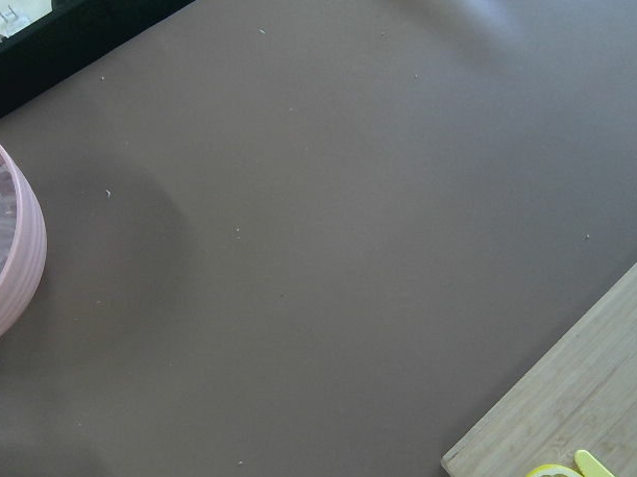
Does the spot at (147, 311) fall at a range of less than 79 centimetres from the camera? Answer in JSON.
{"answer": true}

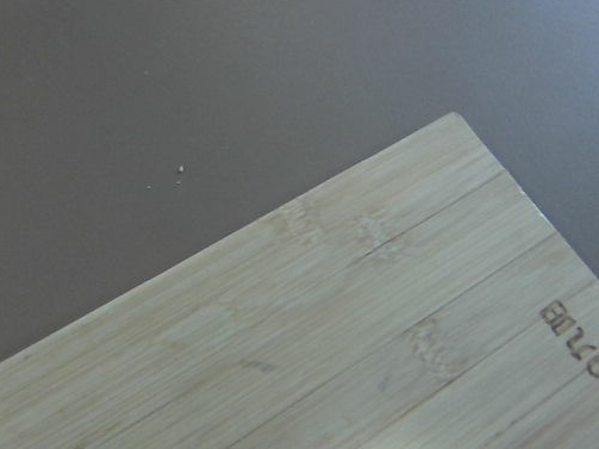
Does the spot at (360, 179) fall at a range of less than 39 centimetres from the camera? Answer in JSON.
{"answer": true}

